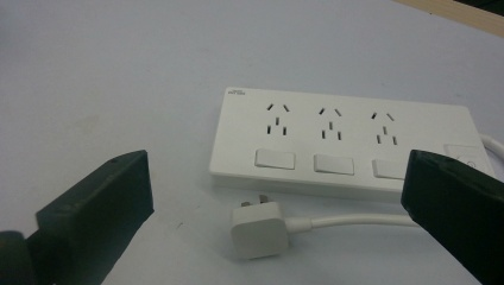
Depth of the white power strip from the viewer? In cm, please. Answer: 20.3
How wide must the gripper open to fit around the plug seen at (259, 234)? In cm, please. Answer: 3.4
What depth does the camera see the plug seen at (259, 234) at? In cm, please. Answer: 16.4
